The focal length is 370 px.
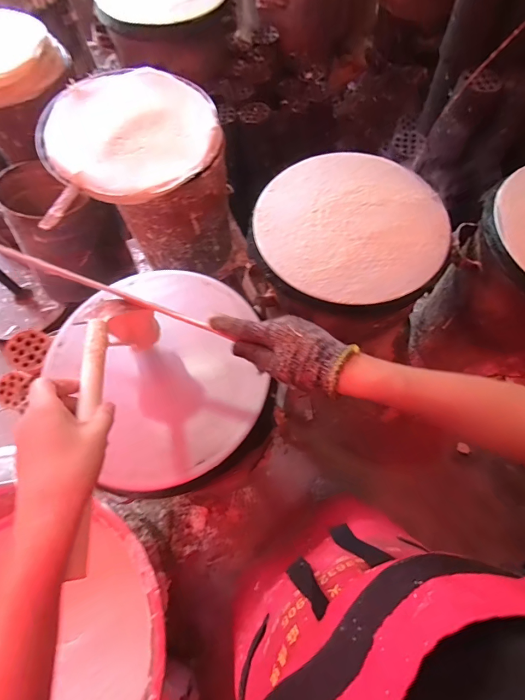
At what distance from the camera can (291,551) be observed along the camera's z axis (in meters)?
1.28

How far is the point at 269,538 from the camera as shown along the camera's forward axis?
1.28 metres

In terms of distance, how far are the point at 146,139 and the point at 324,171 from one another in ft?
1.31

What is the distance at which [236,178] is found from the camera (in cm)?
125.6

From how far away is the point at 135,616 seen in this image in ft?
2.37

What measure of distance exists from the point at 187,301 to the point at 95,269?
3.273ft

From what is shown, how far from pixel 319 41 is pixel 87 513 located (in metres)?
1.75

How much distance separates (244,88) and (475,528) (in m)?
1.64

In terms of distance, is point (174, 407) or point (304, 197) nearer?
point (174, 407)

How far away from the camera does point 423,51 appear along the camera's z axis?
5.216ft

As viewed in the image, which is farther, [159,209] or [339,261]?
[159,209]

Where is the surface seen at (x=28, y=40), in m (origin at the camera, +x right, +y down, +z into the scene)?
(-0.719, -0.952, 1.140)

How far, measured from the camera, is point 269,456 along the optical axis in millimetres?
1342

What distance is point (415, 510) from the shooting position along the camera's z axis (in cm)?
134.5

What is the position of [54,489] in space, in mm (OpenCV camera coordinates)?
(-148, 99, 268)

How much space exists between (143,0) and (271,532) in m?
1.71

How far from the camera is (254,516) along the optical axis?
129.5cm

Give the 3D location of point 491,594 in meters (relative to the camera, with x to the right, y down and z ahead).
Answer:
(0.148, 0.158, 0.243)

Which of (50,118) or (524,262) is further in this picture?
(50,118)

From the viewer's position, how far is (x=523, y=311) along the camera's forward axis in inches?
28.85

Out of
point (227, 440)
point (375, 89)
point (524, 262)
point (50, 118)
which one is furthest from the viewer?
point (375, 89)

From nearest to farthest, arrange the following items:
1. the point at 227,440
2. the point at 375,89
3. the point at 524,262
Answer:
the point at 227,440 < the point at 524,262 < the point at 375,89

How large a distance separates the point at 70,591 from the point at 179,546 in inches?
23.26
